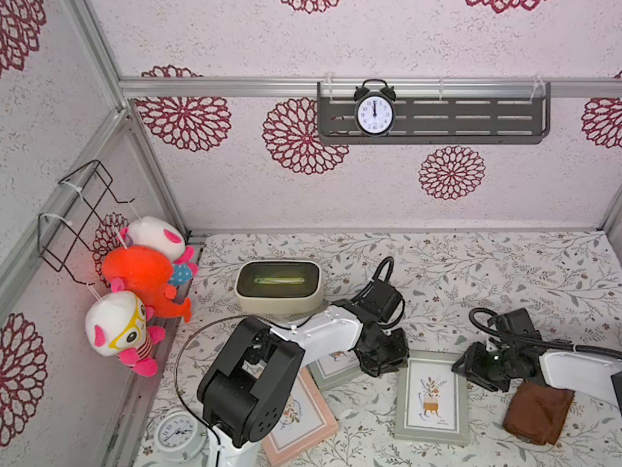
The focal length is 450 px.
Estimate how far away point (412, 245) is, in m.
1.212
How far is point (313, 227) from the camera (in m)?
1.263
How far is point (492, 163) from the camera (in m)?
1.128
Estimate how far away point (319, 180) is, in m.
1.156
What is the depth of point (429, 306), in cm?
108.1
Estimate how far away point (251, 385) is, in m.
0.547
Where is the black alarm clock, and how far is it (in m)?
(374, 111), 0.913 m
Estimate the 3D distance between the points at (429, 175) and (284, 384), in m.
0.770
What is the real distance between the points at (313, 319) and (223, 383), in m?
0.163
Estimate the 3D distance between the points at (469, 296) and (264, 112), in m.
0.645
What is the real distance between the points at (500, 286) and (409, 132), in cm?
44.6
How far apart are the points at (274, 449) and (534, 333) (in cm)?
52.8
